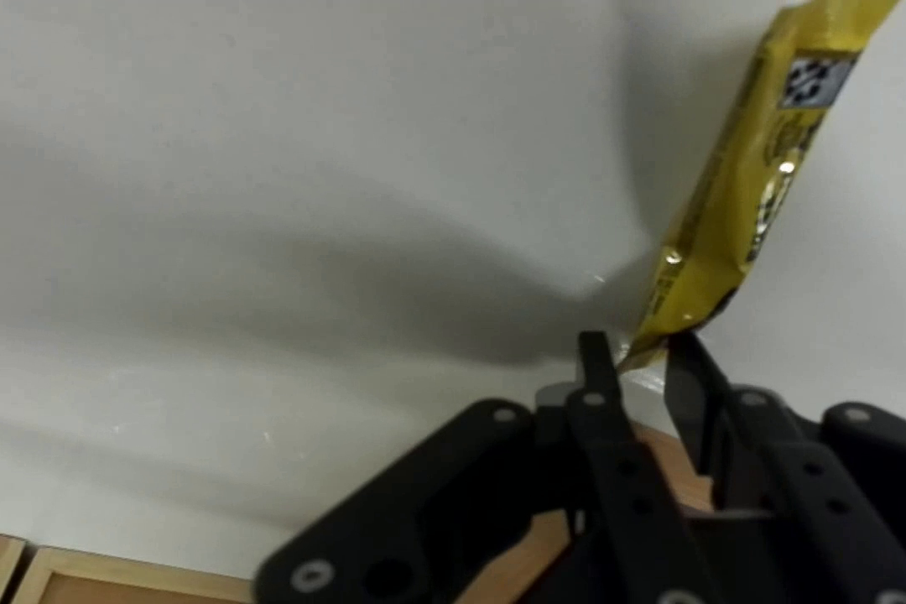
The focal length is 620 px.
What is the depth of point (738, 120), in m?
0.13
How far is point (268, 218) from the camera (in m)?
0.14
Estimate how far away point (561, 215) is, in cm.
15.2
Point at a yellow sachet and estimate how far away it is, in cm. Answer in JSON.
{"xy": [739, 194], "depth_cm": 13.6}
